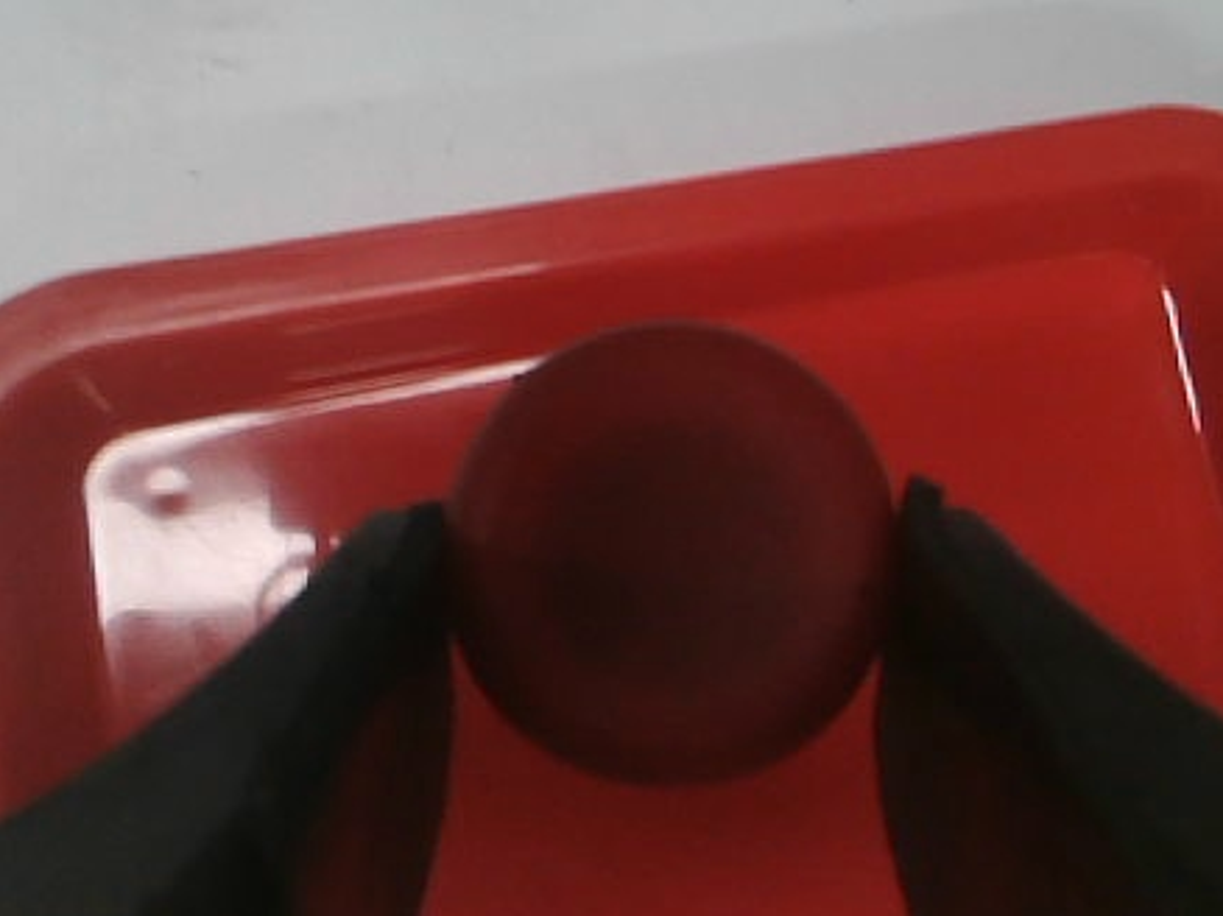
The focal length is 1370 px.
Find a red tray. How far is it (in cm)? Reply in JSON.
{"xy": [1112, 182], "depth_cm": 26.4}
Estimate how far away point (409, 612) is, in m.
0.105
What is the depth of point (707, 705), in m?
0.110
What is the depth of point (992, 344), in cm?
28.4
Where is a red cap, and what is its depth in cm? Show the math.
Location: (671, 548)
Edge pixels: (671, 322), (671, 783)
Apparent span = 783 - 322 = 461 px
Real span ≈ 3.8 cm
Distance = focal length * real span / apparent span = 1370 * 3.8 / 461 = 11.3 cm
